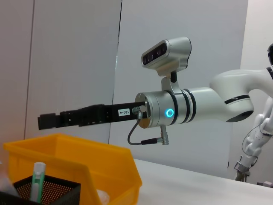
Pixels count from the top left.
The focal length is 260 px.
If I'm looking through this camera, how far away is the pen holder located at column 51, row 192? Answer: Roughly 14.0 inches from the viewpoint.
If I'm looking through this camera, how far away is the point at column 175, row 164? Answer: Roughly 33.5 inches from the viewpoint.
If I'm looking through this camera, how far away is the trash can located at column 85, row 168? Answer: Roughly 15.2 inches from the viewpoint.
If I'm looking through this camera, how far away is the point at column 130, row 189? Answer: Roughly 18.2 inches from the viewpoint.
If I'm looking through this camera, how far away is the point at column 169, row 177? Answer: Roughly 28.6 inches from the viewpoint.
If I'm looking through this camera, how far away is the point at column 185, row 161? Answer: Roughly 33.2 inches from the viewpoint.
